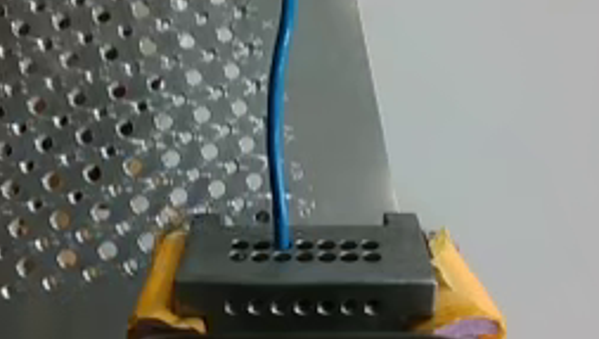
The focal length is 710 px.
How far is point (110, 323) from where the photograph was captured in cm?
36.1

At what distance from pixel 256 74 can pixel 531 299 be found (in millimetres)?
201

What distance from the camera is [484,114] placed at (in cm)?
39.7

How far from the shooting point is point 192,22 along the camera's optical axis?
369 millimetres

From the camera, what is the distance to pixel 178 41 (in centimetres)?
36.8

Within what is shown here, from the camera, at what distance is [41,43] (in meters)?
0.361

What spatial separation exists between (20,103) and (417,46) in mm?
211

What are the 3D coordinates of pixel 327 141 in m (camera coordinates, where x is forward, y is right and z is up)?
(0.376, 0.015, 0.015)

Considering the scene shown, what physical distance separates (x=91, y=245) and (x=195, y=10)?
0.432 ft

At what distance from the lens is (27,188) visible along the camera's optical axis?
1.173 ft

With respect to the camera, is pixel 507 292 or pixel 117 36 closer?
pixel 117 36

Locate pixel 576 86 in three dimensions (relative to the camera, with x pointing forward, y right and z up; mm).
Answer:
(403, 156, 47)

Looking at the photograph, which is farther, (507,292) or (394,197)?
(507,292)

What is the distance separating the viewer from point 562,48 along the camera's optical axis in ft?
1.319

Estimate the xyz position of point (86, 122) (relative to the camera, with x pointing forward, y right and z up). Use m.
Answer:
(0.362, -0.108, 0.024)

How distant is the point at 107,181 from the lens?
36.2 cm

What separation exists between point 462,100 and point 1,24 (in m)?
0.246

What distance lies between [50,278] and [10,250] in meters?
0.024

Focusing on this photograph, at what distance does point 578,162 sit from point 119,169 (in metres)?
0.253

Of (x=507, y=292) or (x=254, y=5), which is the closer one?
(x=254, y=5)

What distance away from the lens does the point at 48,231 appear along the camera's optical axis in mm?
358
